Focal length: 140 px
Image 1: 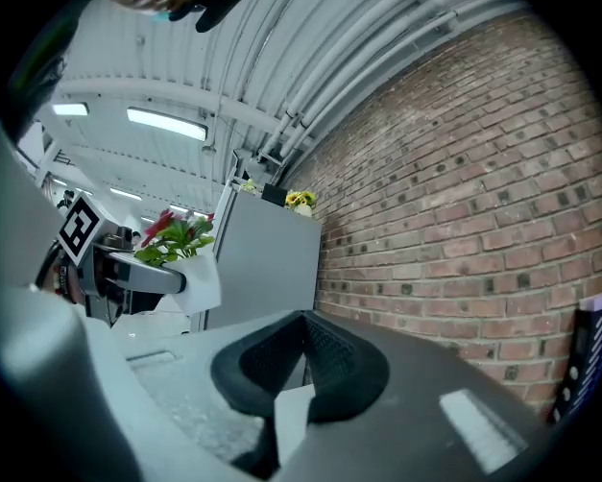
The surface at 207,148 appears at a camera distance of 1.5 m.
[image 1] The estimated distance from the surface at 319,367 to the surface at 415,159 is 0.8 m.
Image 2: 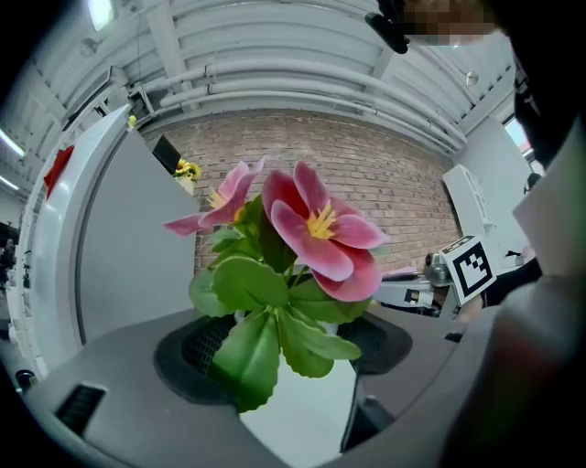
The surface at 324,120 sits 1.1 m from the camera.
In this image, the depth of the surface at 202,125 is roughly 0.9 m.
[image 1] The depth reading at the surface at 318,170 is 1.2 m.
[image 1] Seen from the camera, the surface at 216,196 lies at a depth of 3.4 m.
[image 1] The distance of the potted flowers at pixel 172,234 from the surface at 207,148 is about 2.1 m.
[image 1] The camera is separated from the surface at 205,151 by 1.5 m.
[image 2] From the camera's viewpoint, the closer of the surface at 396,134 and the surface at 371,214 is the surface at 371,214.
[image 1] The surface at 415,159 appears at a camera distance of 0.5 m.
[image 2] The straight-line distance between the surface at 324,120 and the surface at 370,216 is 1.0 m.
